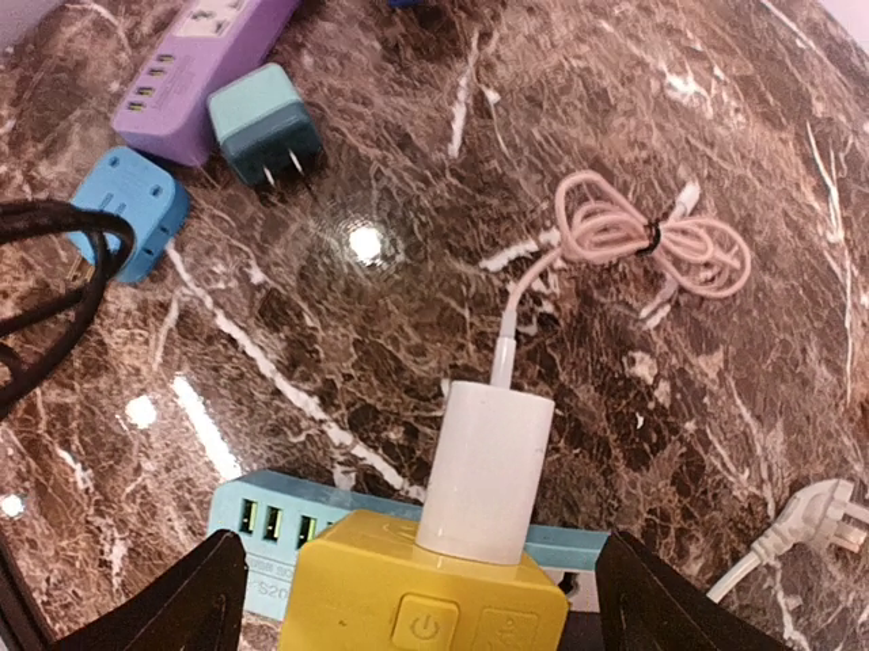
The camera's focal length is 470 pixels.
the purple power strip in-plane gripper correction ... left by 0.10 meters and up by 0.14 meters
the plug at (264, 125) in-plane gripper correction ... left by 0.07 meters and up by 0.09 meters
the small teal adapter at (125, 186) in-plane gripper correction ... left by 0.15 meters and up by 0.07 meters
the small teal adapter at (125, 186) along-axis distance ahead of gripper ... 0.14 meters
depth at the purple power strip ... 0.19 meters
